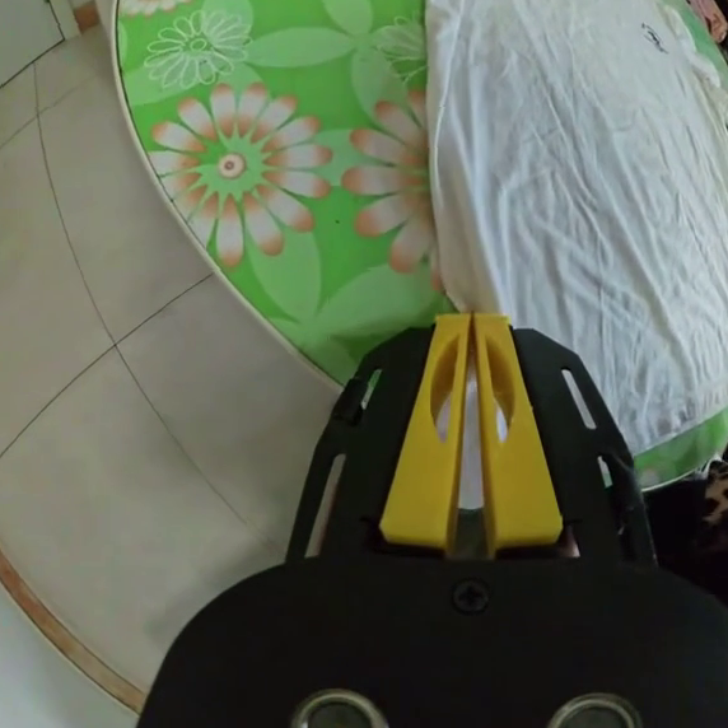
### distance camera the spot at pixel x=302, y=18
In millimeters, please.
About 166 millimeters.

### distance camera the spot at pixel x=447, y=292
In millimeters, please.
About 195 millimeters.

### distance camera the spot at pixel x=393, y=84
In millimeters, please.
About 182 millimeters.

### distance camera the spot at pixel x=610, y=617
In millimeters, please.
About 39 millimeters.

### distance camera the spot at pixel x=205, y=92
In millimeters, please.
About 160 millimeters.

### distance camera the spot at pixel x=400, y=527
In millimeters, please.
About 66 millimeters.

